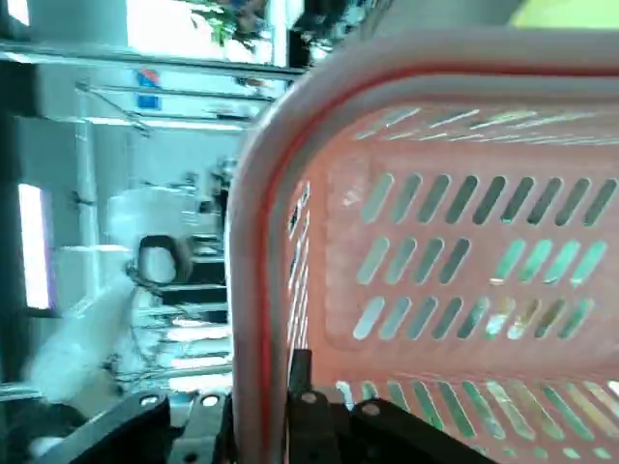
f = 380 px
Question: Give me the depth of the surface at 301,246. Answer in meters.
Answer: 0.21

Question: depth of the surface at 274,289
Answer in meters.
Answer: 0.09

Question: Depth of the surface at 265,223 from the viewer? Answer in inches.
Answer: 3

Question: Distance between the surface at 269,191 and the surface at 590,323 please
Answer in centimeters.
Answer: 26

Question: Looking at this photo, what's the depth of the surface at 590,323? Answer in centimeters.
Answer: 25

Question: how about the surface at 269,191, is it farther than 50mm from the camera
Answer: yes

